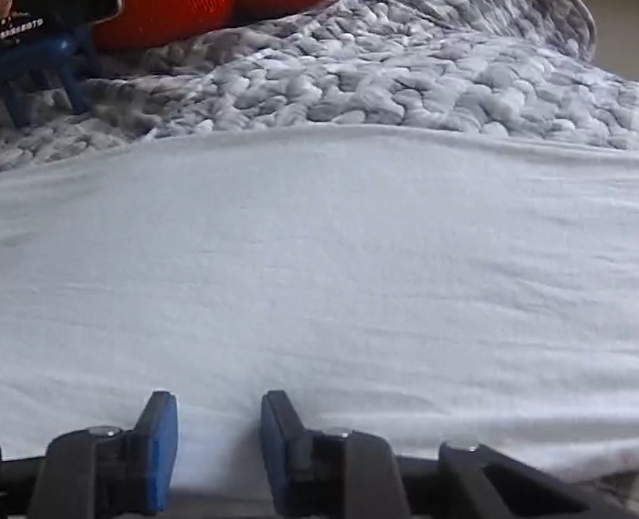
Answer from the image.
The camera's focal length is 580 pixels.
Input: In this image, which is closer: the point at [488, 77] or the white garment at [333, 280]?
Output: The white garment
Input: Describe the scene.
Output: A white cloth is spread across most of the view, with a chunky grey braided textile behind it. Something orange-red, a small blue legged object and a dark item with pale lettering are at the top left. Two dark gripper jaws reach in from the bottom and are not holding anything.
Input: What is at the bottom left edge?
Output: A dark gripper finger with a blue pad
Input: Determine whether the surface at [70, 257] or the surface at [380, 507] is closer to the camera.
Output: The surface at [380, 507]
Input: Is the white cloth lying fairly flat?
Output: Yes, it is spread out fairly flat with a few light wrinkles.
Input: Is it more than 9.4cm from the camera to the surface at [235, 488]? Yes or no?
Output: Yes
